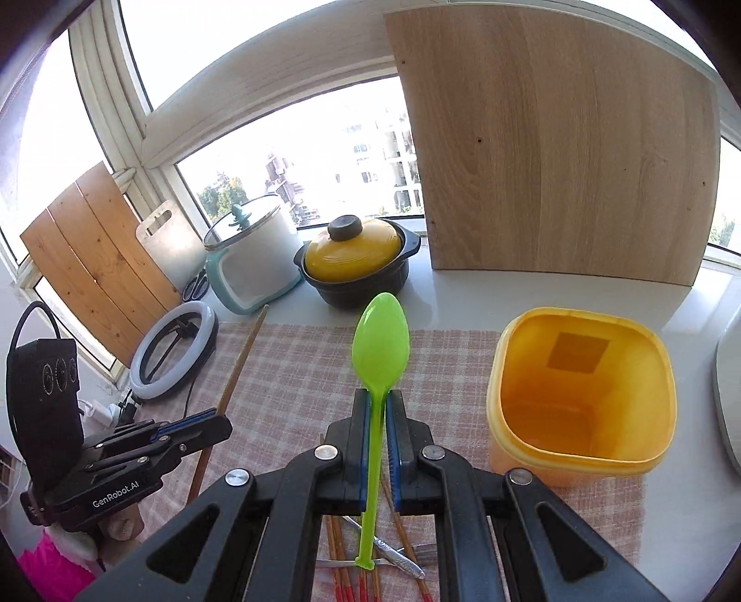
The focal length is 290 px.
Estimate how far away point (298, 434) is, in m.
0.32
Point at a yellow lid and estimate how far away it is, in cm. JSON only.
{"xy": [351, 249], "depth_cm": 38.0}
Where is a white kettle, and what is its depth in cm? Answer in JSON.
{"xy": [253, 243], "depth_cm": 42.1}
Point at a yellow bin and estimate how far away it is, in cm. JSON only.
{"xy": [582, 398], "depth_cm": 22.8}
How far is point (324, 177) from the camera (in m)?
0.52
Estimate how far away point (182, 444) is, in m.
0.13
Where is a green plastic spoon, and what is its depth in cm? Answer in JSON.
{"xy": [382, 333], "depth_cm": 11.6}
